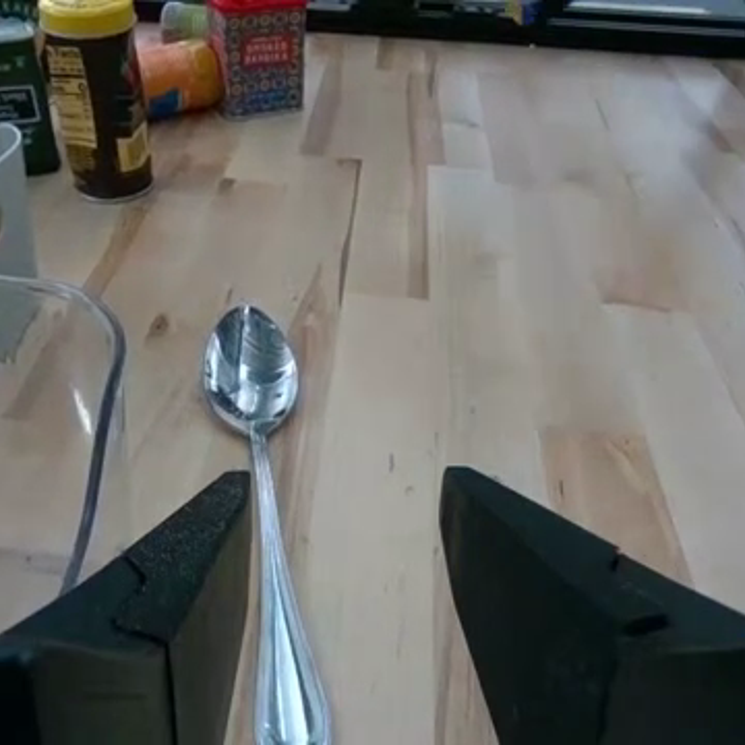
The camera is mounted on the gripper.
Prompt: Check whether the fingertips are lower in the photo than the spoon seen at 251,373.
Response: Yes

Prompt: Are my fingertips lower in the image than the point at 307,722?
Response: No

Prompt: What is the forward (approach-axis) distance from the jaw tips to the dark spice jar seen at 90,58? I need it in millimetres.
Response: 292 millimetres

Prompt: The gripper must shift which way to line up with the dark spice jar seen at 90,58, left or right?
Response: Left

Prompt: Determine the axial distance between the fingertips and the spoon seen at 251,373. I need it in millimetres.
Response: 159 millimetres

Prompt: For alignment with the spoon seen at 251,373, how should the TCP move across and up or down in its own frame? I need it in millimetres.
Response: Left 25 millimetres / down 35 millimetres

